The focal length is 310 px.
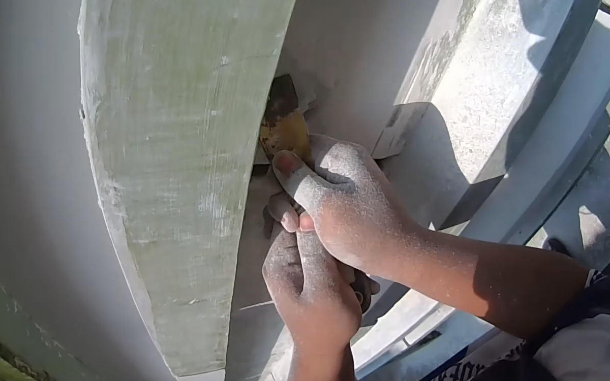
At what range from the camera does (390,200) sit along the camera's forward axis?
195 mm

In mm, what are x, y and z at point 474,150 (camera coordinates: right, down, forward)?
(151, -34, 249)

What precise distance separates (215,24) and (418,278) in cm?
19.5

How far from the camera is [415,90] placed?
0.267 metres

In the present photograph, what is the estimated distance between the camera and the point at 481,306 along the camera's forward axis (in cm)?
21.3

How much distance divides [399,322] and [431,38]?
69.0 centimetres

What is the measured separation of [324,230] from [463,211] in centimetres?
18.6

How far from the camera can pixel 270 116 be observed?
0.698 ft

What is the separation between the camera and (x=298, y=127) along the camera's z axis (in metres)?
0.219

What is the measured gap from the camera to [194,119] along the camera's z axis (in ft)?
0.383

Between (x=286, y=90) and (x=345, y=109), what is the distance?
6.3 centimetres

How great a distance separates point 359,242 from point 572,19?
0.794ft

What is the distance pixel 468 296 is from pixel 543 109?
0.189m

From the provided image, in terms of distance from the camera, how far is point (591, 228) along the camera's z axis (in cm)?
80.0

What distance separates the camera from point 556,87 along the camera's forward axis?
0.208m

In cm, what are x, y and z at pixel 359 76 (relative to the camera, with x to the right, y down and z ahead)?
(4.2, -9.0, 23.3)

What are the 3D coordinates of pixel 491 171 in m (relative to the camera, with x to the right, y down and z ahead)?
(0.177, -0.016, 0.260)

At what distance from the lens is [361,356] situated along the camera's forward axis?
89.7 cm
